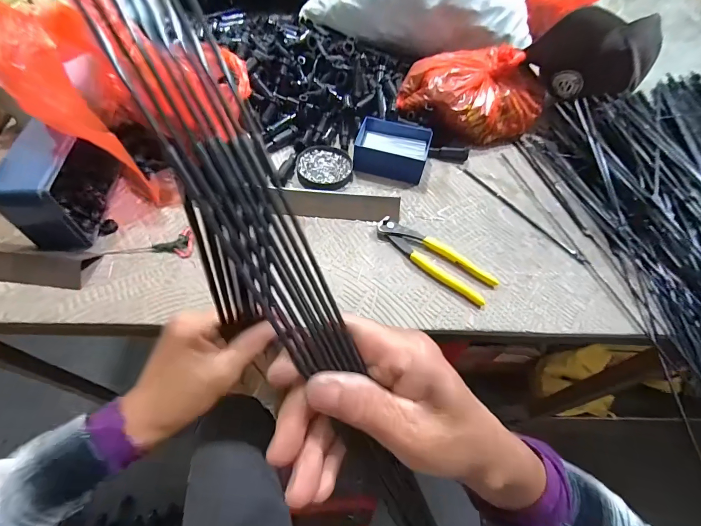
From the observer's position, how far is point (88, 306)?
0.392 metres

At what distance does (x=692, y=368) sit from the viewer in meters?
0.392

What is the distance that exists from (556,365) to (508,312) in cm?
77.6

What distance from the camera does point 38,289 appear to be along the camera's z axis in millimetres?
400

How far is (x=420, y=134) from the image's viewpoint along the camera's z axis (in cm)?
55.5

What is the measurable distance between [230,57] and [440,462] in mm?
529

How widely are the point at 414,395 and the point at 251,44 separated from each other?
673 mm

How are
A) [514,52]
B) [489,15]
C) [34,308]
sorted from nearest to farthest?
[34,308] → [514,52] → [489,15]

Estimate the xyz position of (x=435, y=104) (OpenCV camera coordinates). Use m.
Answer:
(0.134, -0.249, 0.542)

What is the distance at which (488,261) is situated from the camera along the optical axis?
466 millimetres

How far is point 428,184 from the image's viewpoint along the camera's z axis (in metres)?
0.545

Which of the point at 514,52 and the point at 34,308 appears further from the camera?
the point at 514,52

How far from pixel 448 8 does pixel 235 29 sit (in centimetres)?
43.2

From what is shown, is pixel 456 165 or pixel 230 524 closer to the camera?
pixel 230 524

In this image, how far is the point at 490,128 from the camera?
58.7 centimetres

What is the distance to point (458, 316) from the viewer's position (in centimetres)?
41.3

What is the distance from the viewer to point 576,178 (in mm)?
570

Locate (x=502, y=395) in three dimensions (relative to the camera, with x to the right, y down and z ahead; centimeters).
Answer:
(46.0, 39.9, 104.0)

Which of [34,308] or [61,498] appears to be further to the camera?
[34,308]

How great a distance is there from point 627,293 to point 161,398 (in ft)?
1.765

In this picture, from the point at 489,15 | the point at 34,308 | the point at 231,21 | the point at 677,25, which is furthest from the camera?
the point at 677,25

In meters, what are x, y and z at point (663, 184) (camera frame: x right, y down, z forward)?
(0.444, -0.111, 0.490)

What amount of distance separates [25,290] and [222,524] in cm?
36.9
